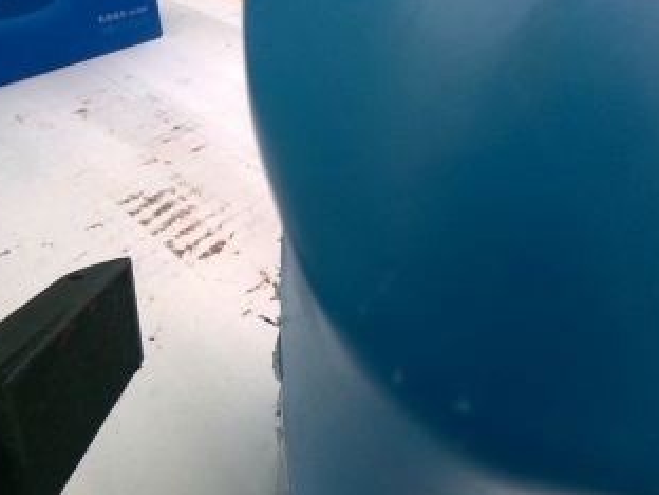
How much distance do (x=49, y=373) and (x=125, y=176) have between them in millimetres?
228

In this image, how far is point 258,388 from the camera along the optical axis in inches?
7.15

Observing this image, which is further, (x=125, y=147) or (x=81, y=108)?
(x=81, y=108)

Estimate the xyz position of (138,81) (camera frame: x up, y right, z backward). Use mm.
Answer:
(134, -154, -364)

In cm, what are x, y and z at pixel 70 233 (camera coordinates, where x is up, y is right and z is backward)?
(0.7, -13.7, -23.7)

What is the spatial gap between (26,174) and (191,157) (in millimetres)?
98

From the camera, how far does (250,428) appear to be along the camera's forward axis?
0.556ft

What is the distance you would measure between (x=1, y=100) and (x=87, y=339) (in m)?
0.347

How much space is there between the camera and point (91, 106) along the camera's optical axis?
1.088ft

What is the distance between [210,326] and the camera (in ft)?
0.659

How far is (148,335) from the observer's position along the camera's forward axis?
0.641 ft

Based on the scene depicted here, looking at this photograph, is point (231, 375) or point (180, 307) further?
point (180, 307)

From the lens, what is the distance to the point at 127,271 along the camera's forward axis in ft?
0.317

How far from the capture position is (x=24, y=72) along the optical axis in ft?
1.163

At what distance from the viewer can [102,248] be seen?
0.230 metres

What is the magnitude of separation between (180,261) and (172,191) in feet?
0.192

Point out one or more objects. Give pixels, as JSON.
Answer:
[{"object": "bottle", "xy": [524, 229]}]
